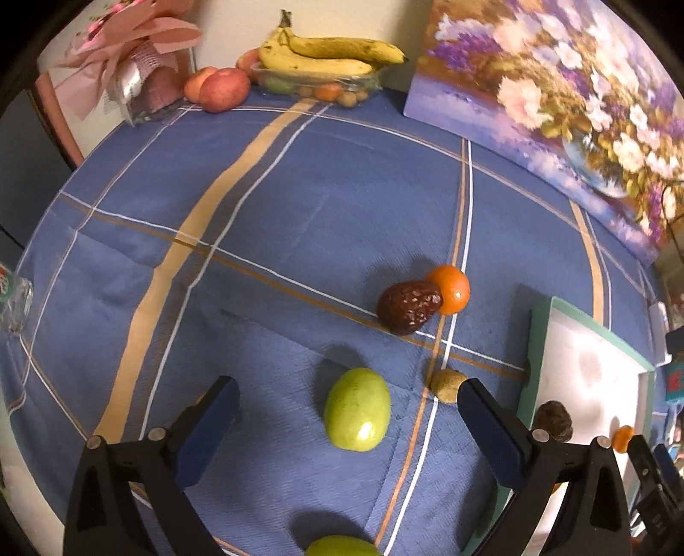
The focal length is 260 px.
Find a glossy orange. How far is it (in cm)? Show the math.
Position in the image: (454, 286)
Edges: (441, 265), (459, 311)
Apparent span = √((459 − 441)² + (311 − 265)²) = 49 px
True span ≈ 3.4 cm
Distance = focal length × true span / apparent span = 260 × 3.4 / 49 = 18.0 cm
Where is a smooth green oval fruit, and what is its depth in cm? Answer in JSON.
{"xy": [357, 412], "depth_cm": 13.0}
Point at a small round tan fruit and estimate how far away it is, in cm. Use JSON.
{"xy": [445, 383], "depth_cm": 15.4}
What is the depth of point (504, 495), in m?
0.119
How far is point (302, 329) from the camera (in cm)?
17.8
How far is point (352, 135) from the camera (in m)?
0.258
